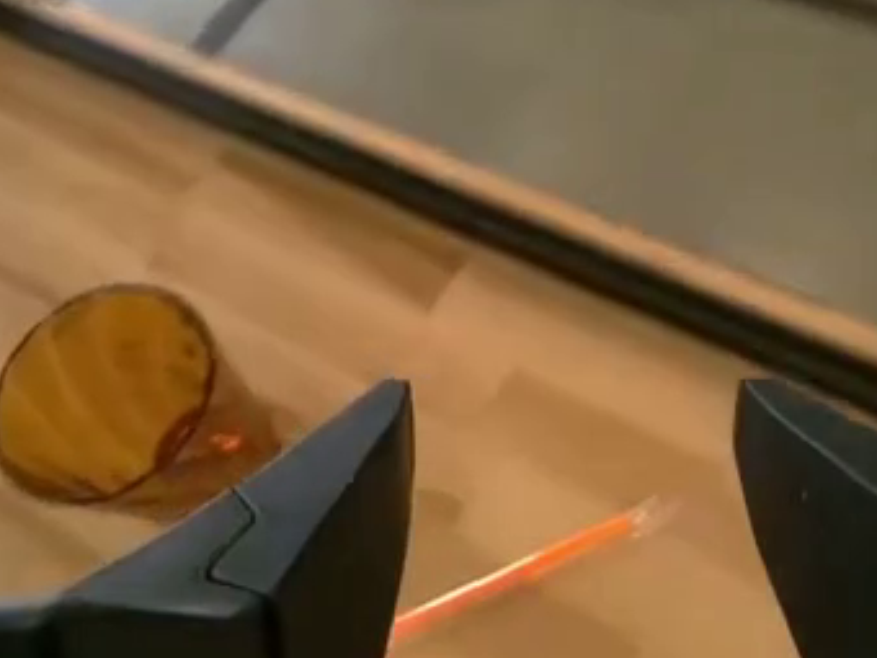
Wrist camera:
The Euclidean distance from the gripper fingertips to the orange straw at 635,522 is 0.289 m.
